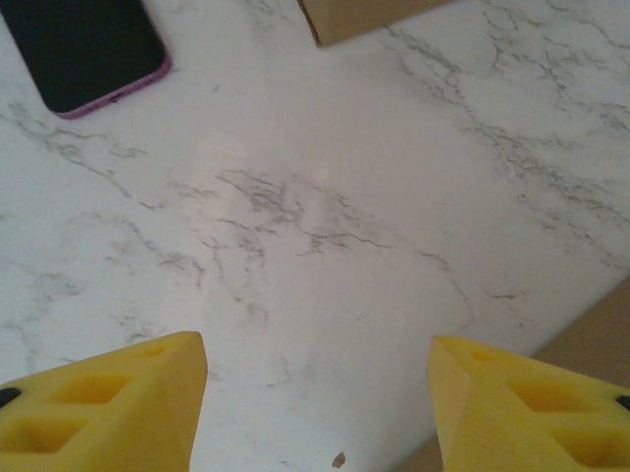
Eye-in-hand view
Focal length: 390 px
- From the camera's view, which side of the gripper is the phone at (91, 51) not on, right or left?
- Right.
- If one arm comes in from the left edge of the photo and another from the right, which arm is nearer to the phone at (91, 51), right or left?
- Left.
